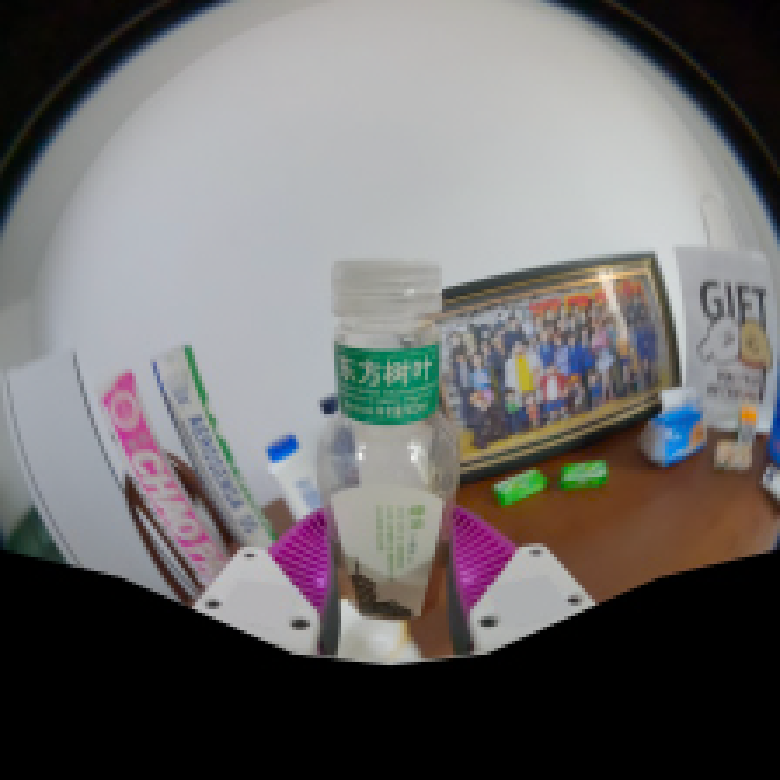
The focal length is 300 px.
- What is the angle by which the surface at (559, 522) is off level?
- 0°
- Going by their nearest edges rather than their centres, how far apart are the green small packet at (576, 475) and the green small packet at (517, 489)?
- 30 mm
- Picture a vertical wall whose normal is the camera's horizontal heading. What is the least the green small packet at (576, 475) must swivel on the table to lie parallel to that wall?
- 29°
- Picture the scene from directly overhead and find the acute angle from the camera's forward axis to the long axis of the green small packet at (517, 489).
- 89°
